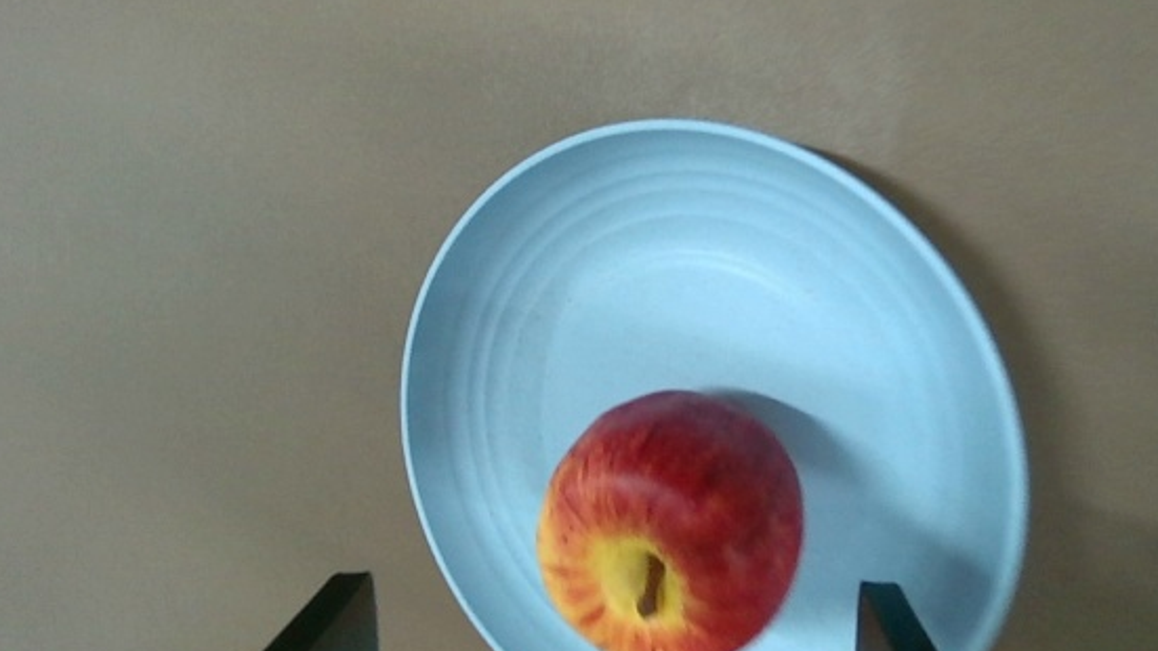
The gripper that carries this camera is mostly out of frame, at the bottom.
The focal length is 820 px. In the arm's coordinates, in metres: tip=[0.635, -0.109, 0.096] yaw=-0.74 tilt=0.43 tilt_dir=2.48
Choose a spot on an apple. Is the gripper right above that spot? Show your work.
Apple: pixel (669, 526)
Spot straight below the gripper: (688, 560)
Error right in the image ≈ -0.005 m
Error up in the image ≈ 0.008 m
Image right, in the arm's axes = (cos(yaw), sin(yaw)) = (cos(-0.74), sin(-0.74)) = (0.738, -0.674)
Image up, in the arm's axes = (-sin(yaw), cos(yaw)) = (0.674, 0.738)
Move = error right × image right + error up × image up = -0.005 × (0.738, -0.674) + 0.008 × (0.674, 0.738) = (0.002, 0.009) m
Goal = tip + move = (0.635, -0.109) + (0.002, 0.009) = (0.637, -0.100) m
Distance to move = √(0.002² + 0.009²) = 0.009 m
Lined up (within 0.02 m)? 0.009 < 0.02, so yes
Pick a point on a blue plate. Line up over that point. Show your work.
Blue plate: pixel (623, 290)
Spot straight below the gripper: (688, 560)
Error right in the image ≈ -0.047 m
Error up in the image ≈ 0.060 m
Image right, in the arm's axes = (cos(yaw), sin(yaw)) = (cos(-0.74), sin(-0.74)) = (0.738, -0.674)
Image up, in the arm's axes = (-sin(yaw), cos(yaw)) = (0.674, 0.738)
Move = error right × image right + error up × image up = -0.047 × (0.738, -0.674) + 0.060 × (0.674, 0.738) = (0.006, 0.076) m
Goal = tip + move = (0.635, -0.109) + (0.006, 0.076) = (0.641, -0.033) m
Distance to move = √(0.006² + 0.076²) = 0.076 m
Lined up to begin with (within 0.02 m)? 0.076 ≥ 0.02, so no
